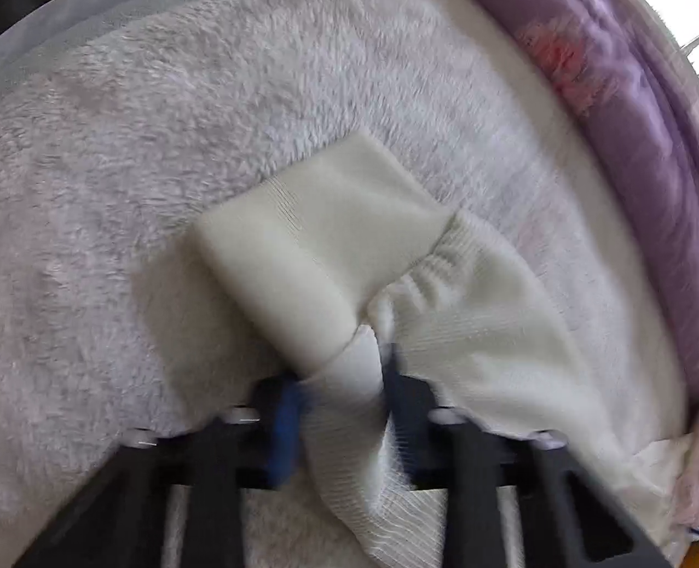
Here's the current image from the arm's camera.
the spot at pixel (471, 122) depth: 18.6 cm.
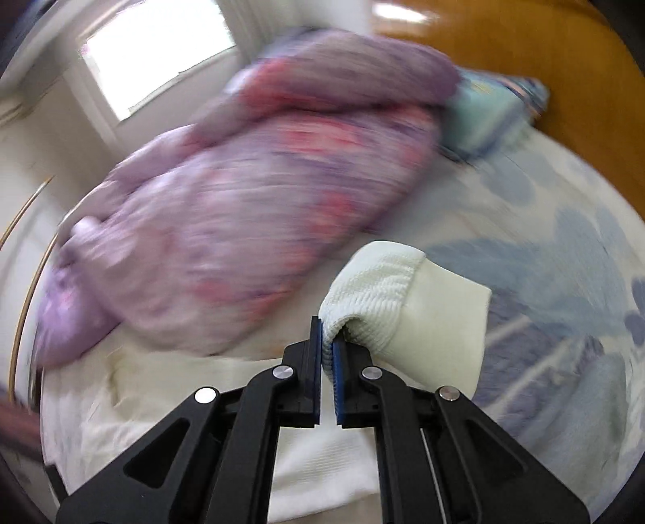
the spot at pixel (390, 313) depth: 11.4 cm.
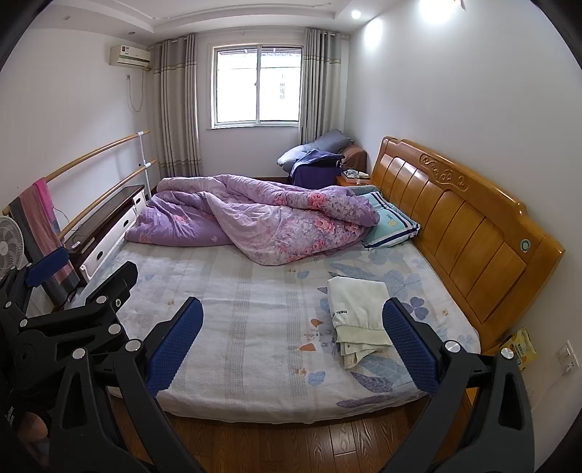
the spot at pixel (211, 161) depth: 340.0 cm.
